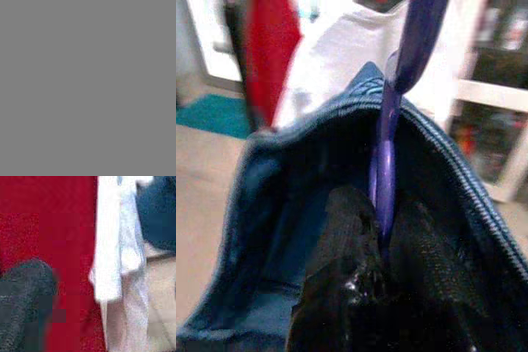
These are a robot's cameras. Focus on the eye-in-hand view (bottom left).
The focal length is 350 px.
What's the camera's distance to the surface at 75,209?

58.4 cm

Does the camera see the surface at 11,336 from a shorter distance than the surface at 64,208?

Yes

What depth does the camera see the surface at 82,251 at?

62.9 cm

the depth at the surface at 32,297?

7.7 cm

Give the 3D distance separating the surface at 82,251 and the surface at 11,336.

56.5 cm

How far back from the lens is the surface at 137,268?

59.3 cm

